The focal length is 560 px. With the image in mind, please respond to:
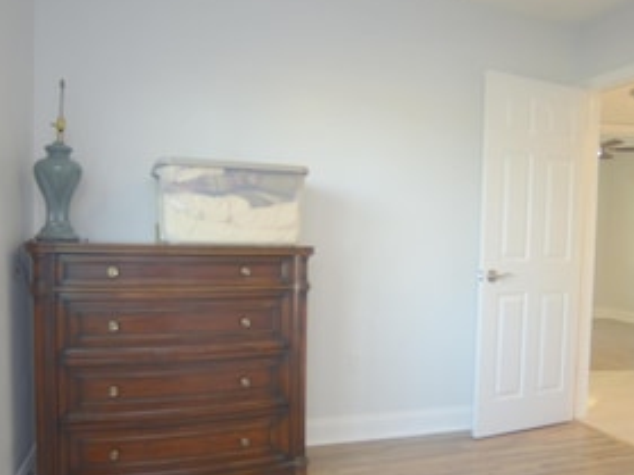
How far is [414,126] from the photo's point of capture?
10.6 ft

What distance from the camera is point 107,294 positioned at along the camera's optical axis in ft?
7.62

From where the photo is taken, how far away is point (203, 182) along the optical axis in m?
2.48

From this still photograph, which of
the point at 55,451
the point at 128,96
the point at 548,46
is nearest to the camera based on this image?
the point at 55,451

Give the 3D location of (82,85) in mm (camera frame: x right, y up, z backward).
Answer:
(-1098, 714, -2808)

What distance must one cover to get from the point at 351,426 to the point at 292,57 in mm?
2055

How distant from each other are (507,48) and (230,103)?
68.3 inches

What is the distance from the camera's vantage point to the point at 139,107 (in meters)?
2.87

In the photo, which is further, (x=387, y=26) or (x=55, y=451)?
(x=387, y=26)

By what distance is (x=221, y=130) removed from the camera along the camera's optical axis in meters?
2.96

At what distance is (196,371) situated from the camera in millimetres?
2429

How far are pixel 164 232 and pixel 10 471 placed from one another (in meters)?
1.11

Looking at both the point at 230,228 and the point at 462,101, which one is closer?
the point at 230,228

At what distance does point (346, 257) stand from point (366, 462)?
1.10 m

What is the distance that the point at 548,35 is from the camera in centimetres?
350

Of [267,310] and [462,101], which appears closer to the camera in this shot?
[267,310]

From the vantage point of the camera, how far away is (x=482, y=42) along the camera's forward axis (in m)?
3.35

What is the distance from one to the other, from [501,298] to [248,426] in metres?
1.64

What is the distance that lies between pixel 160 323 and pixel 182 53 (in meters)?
1.39

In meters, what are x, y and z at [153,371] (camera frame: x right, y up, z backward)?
(-0.67, -0.57, -2.37)

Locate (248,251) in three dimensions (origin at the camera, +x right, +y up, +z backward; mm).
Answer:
(-285, -68, -2469)

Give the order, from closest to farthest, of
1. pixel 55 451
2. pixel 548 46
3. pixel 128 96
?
pixel 55 451
pixel 128 96
pixel 548 46

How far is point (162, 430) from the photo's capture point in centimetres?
238
